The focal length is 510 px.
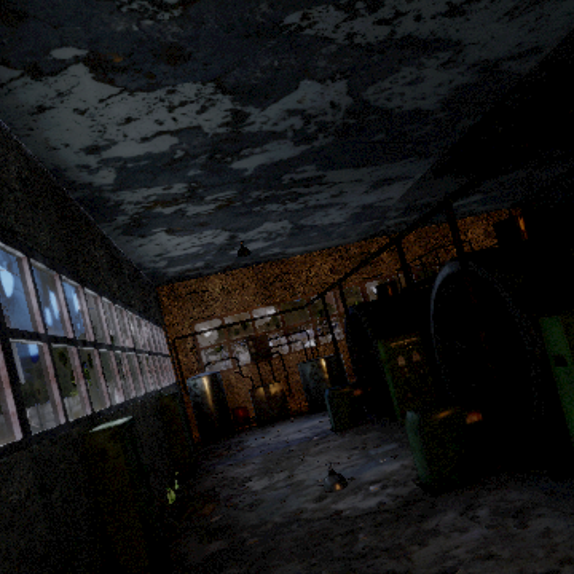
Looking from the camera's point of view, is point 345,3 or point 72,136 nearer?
point 345,3

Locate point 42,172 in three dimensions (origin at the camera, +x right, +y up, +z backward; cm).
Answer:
(-395, 182, -878)

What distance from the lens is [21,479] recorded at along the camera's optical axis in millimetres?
4930

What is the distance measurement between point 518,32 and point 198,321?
56.4 feet

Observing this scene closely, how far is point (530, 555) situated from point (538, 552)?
0.34 ft

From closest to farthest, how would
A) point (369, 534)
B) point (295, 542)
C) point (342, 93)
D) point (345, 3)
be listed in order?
point (345, 3) < point (369, 534) < point (295, 542) < point (342, 93)

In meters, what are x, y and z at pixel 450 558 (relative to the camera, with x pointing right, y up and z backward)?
(1.96, -3.25, -5.76)

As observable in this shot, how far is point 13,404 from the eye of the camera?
5349 millimetres

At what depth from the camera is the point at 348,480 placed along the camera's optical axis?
33.1ft

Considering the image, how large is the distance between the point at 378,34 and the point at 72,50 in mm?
4042

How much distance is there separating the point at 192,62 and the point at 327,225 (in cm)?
1211

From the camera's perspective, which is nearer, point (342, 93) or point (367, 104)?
point (342, 93)

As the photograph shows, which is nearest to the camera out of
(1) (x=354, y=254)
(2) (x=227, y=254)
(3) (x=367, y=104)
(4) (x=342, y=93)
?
(4) (x=342, y=93)

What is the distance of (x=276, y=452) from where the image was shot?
15.0m

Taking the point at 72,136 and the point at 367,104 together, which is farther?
the point at 367,104

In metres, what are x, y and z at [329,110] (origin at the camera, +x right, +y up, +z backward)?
(0.81, 3.17, -9.49)

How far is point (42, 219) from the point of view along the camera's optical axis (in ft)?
26.4

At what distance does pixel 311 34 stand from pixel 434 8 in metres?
1.74

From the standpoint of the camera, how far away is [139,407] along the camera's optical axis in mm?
11665

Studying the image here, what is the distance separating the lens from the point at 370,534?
7104mm

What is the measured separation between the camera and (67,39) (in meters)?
6.13

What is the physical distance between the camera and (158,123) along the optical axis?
8504mm

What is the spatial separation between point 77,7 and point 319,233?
1466cm
